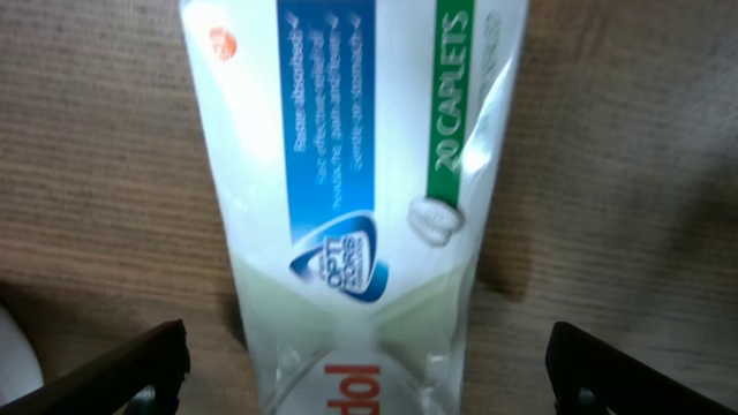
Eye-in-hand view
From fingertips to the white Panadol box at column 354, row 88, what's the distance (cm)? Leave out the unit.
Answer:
6.4
